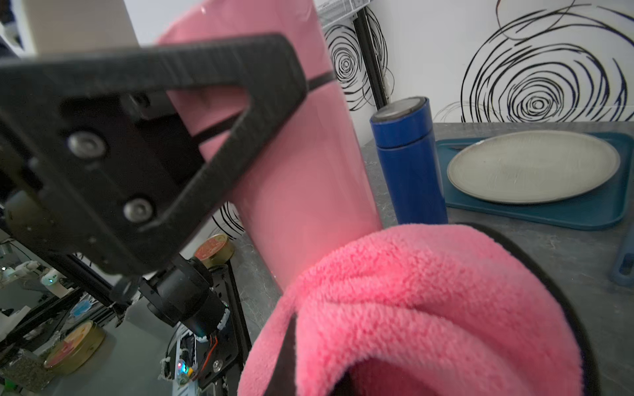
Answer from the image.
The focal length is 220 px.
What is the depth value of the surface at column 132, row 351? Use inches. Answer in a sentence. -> In camera coordinates, the surface at column 132, row 351 has a depth of 18.3 inches.
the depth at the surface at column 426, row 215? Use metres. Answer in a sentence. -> The surface at column 426, row 215 sits 0.281 metres from the camera.
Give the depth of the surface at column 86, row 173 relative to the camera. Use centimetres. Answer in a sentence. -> From the lens, the surface at column 86, row 173 is about 6.3 centimetres away.
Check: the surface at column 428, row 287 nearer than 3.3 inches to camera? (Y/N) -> Y
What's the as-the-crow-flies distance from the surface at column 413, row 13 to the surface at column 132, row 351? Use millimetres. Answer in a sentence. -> Measured point to point, the surface at column 413, row 13 and the surface at column 132, row 351 are 1038 millimetres apart.
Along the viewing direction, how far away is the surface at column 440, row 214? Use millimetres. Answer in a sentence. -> Measured from the camera, the surface at column 440, row 214 is 285 millimetres away.
